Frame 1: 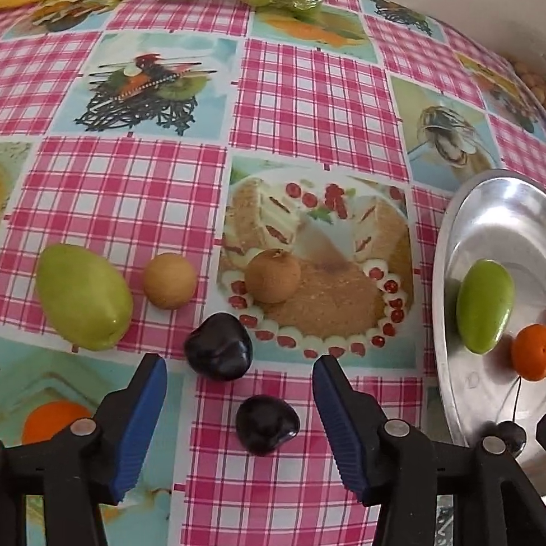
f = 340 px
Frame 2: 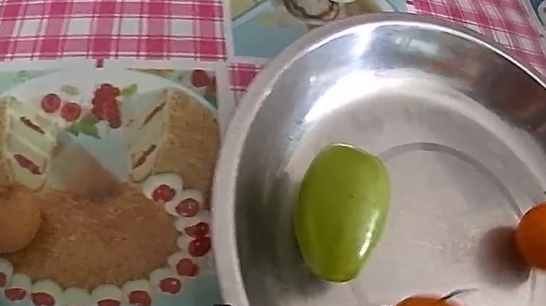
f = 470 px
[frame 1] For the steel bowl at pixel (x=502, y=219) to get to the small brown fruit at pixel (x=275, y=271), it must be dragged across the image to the left.
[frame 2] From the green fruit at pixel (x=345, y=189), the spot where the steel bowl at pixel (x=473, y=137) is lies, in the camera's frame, 3.2 in to the right, 1.2 in up and 3.0 in forward.
